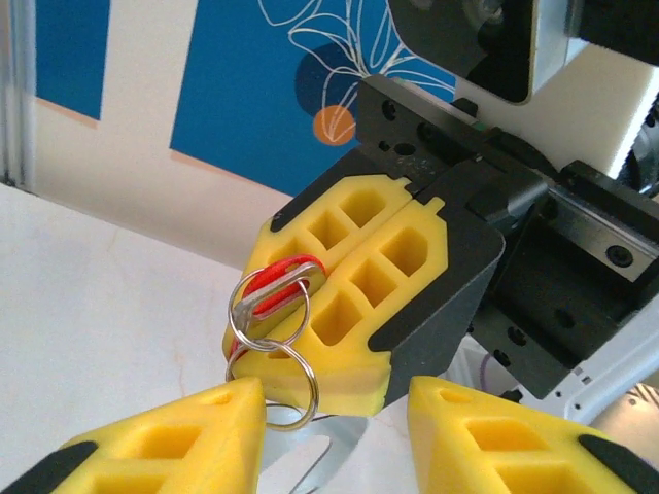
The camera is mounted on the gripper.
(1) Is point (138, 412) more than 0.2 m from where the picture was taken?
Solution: Yes
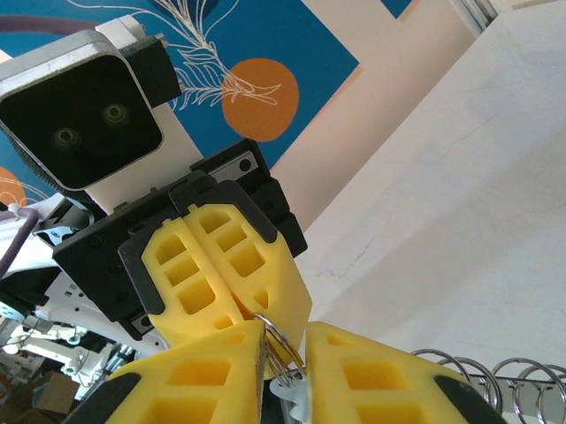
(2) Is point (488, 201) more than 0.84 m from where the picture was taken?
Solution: No
